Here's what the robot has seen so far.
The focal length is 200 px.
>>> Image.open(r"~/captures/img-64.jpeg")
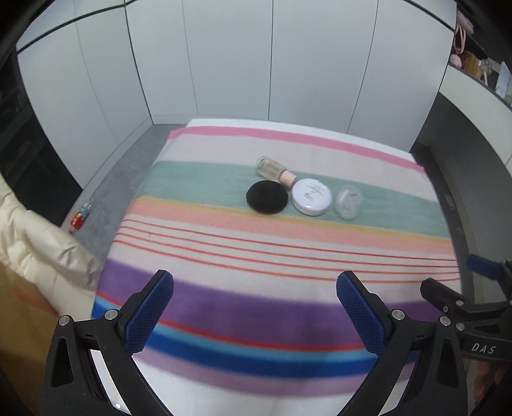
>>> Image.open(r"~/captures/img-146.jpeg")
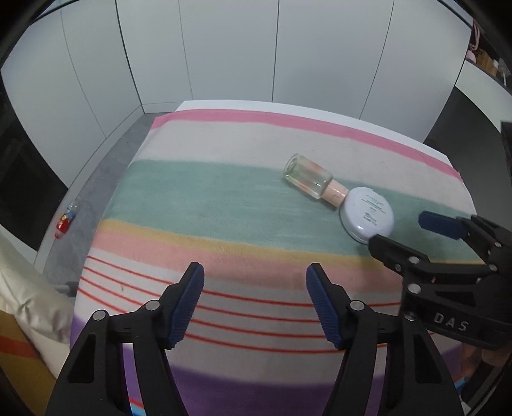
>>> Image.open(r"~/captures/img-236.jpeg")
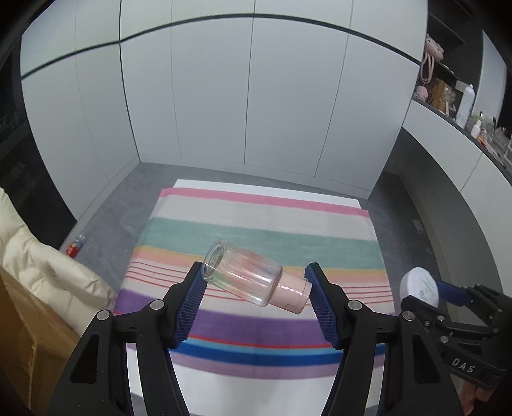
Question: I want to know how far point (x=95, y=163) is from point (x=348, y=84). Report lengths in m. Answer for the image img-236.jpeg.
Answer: 1.552 m

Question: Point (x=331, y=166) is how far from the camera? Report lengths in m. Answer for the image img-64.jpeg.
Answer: 0.311 m

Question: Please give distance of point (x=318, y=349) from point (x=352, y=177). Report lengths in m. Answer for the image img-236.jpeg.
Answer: 1.155 m

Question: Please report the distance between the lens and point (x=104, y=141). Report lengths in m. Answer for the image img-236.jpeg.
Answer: 0.937 m

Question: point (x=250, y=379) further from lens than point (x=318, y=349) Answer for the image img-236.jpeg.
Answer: No

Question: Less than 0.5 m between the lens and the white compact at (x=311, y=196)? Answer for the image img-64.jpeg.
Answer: Yes

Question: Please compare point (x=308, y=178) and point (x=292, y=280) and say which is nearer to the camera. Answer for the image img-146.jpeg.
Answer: Point (x=292, y=280)

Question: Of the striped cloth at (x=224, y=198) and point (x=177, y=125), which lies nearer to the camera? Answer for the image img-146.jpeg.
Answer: The striped cloth at (x=224, y=198)

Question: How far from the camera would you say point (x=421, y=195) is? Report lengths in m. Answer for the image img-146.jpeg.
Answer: 0.190 m

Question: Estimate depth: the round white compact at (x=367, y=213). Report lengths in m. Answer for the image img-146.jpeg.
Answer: 0.153 m

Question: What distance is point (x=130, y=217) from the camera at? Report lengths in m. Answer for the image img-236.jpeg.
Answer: 1.015 m

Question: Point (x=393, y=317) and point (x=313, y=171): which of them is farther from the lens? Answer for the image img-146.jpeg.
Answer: Point (x=313, y=171)

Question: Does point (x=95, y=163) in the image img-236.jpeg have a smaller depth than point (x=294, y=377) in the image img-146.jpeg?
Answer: No

